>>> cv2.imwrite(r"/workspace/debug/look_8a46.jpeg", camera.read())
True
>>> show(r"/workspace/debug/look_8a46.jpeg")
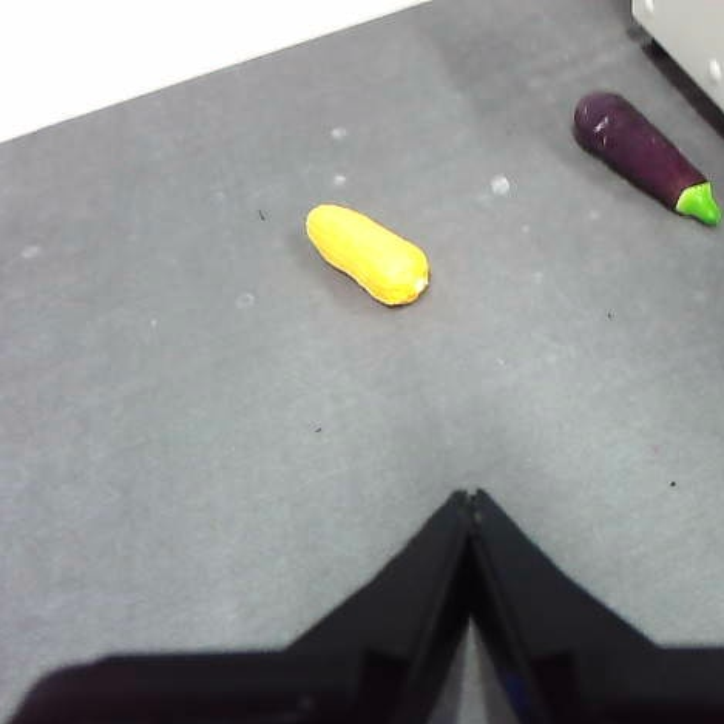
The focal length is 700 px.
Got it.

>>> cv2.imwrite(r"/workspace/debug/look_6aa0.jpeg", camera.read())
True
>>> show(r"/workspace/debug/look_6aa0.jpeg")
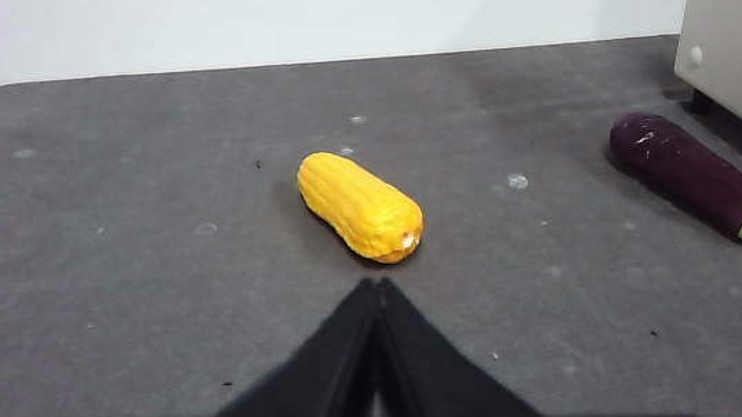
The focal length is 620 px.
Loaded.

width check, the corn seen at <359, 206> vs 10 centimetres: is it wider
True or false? false
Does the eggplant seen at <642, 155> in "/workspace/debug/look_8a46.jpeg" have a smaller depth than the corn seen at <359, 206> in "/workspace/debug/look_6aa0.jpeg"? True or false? false
